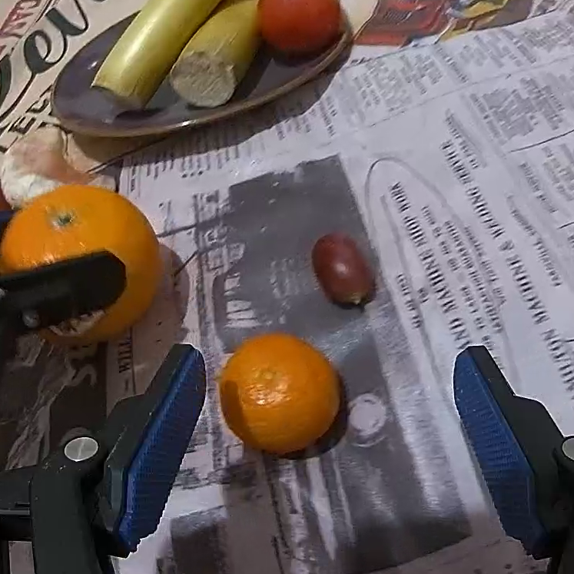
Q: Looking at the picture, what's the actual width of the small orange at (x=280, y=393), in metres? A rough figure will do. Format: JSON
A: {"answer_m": 0.04}
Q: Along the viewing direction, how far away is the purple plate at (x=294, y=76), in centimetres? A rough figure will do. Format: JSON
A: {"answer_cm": 24}
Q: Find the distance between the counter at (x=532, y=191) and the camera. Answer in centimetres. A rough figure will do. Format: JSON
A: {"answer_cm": 19}
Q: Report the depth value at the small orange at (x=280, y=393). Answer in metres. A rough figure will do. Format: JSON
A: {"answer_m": 0.13}
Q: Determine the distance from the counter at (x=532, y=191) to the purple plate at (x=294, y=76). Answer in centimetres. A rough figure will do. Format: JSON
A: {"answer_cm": 14}
